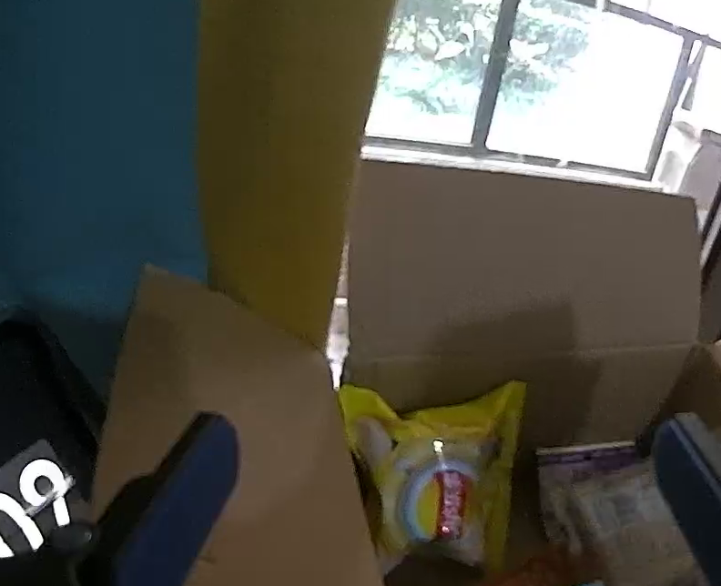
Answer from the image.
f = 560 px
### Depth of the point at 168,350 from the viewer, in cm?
~20.5 centimetres.

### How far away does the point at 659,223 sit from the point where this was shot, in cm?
~35.5 centimetres.

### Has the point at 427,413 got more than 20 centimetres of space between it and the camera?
Yes.

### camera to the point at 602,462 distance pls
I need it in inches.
~15.0 inches.

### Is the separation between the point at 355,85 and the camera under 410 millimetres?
Yes.

